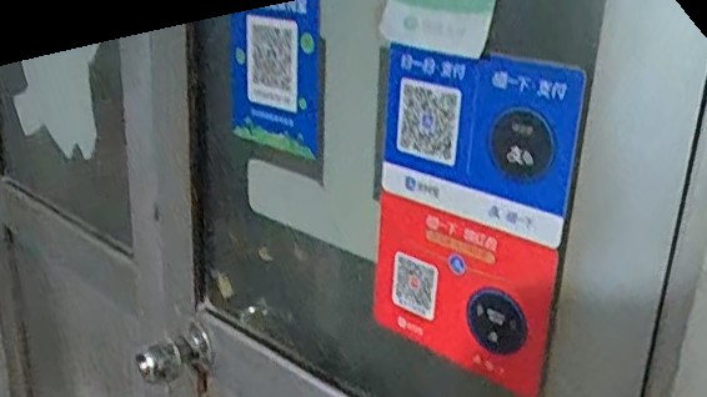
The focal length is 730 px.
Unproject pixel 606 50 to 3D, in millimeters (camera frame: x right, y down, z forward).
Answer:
(148, -86, 425)

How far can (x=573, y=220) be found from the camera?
0.47m

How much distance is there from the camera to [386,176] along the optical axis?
1.934 feet

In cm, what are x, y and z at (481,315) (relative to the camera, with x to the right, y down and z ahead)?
(9.7, 8.9, 55.3)

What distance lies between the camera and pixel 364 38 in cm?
65.0

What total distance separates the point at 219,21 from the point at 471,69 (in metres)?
0.35

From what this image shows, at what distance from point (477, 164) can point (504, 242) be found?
0.196 ft

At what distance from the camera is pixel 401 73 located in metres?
0.55

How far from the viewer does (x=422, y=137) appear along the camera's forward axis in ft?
1.81

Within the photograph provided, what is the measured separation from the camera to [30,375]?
1.37 metres

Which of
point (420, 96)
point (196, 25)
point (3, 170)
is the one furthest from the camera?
point (3, 170)

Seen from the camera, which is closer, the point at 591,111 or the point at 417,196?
the point at 591,111

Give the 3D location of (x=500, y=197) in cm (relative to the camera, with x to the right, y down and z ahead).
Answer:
(10.5, 0.0, 52.2)

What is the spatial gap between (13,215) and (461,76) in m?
0.83

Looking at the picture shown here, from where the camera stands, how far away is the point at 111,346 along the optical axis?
121.2 centimetres

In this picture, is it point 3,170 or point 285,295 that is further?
point 3,170

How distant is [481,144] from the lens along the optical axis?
1.705 ft

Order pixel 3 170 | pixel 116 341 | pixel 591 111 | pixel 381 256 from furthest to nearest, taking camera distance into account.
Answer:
pixel 116 341, pixel 3 170, pixel 381 256, pixel 591 111

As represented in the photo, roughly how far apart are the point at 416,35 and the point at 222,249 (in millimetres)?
506

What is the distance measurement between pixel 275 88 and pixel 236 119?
0.173 feet

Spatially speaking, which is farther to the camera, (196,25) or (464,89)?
(196,25)

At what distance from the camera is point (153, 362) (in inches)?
31.33

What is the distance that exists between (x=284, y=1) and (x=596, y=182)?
31.9 centimetres
